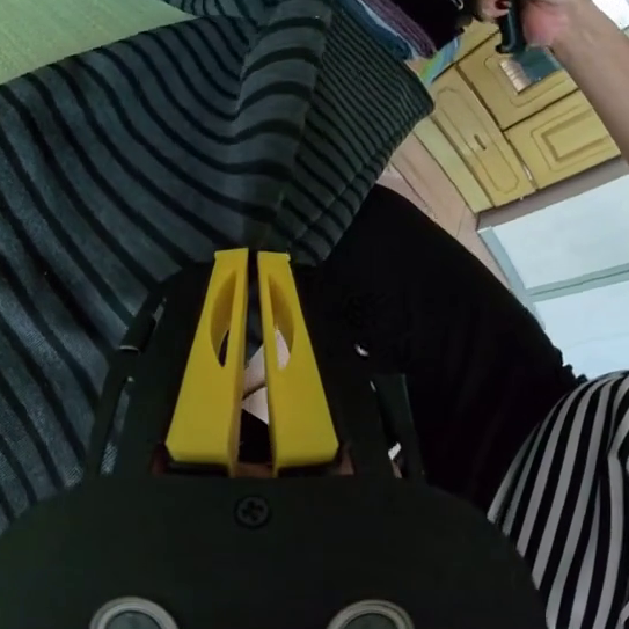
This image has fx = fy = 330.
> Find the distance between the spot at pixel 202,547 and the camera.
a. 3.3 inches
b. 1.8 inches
b
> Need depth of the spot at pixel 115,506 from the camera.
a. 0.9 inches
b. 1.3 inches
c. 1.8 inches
c
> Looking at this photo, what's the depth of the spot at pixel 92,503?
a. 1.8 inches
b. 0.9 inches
a
